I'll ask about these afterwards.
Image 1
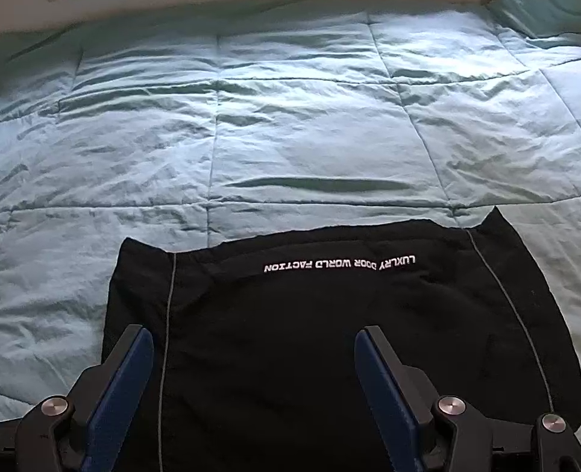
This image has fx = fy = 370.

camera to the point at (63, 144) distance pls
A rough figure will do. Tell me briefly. 63 centimeters, roughly.
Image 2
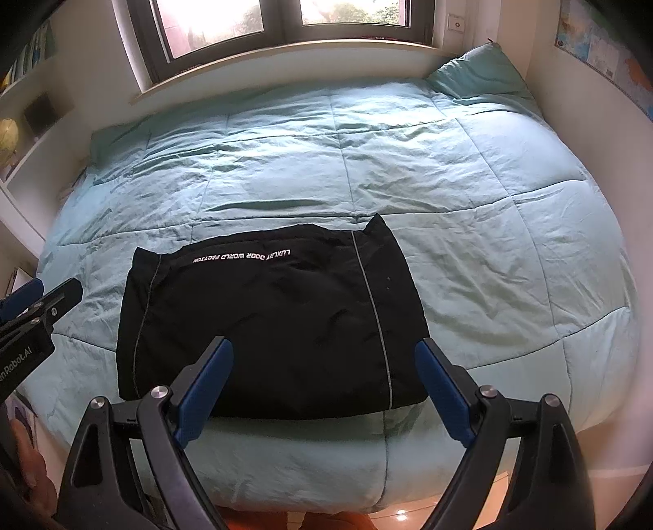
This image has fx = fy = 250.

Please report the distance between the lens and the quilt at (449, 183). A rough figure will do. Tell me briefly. Looks like 56 centimeters.
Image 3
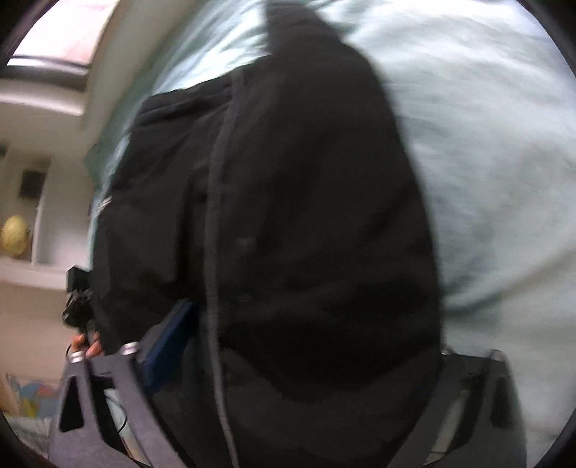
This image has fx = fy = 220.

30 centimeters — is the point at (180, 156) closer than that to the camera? Yep
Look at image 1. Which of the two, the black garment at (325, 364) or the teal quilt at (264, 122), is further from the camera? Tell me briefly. That would be the teal quilt.
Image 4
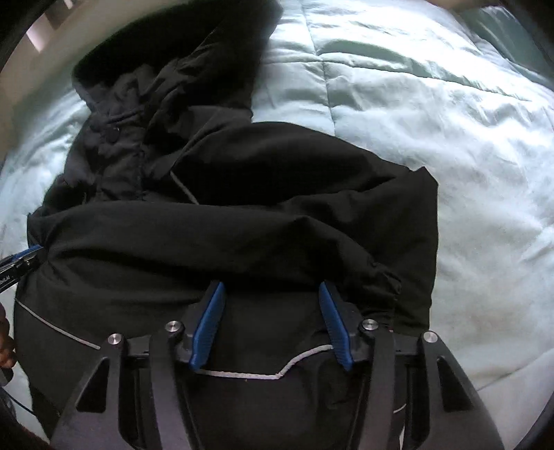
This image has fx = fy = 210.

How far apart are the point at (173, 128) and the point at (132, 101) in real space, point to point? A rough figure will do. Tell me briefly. 9 centimeters
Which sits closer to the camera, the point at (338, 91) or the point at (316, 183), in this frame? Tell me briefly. The nearer one is the point at (316, 183).
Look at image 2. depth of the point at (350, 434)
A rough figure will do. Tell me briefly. Looks like 31 centimeters.
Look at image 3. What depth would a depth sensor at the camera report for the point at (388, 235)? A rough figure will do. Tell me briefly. That's 8 centimeters.
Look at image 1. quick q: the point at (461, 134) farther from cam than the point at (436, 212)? Yep
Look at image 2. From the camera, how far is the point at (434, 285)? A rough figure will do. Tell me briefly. 44 centimeters from the camera.
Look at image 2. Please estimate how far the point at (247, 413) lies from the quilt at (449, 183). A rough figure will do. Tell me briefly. Roughly 66 centimeters in a straight line.
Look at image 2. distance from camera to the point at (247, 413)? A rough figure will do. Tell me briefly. I'd say 30 centimeters.
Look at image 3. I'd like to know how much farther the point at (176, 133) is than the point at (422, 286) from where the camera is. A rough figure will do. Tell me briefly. Depth difference is 7 centimeters.
